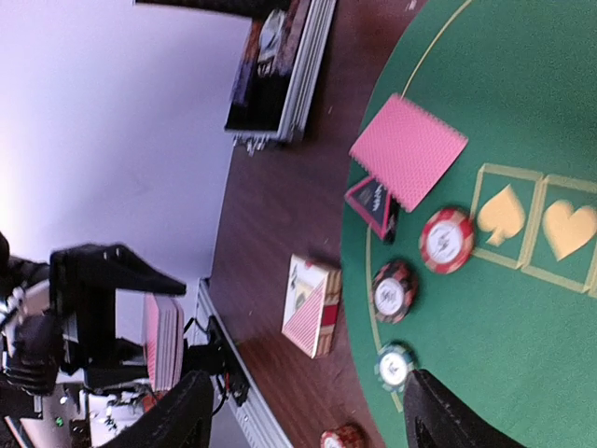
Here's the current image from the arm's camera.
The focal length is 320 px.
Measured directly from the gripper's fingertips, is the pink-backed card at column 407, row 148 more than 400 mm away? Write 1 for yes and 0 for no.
0
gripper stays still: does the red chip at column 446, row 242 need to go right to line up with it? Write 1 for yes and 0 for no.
0
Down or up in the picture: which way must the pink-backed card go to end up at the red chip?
down
